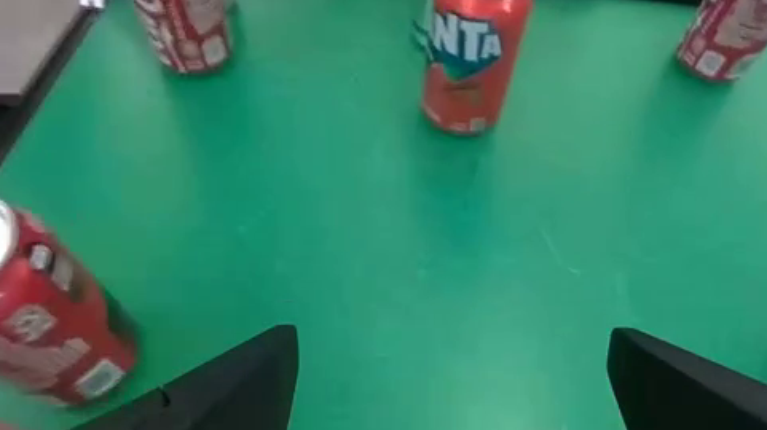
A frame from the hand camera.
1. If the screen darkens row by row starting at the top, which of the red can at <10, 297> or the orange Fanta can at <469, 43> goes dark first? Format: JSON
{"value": "the orange Fanta can"}
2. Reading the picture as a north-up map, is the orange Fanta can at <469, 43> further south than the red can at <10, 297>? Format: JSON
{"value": "no"}
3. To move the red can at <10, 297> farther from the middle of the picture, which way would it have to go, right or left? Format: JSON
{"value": "left"}
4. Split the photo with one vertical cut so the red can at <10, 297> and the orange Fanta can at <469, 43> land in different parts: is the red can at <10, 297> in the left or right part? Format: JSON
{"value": "left"}
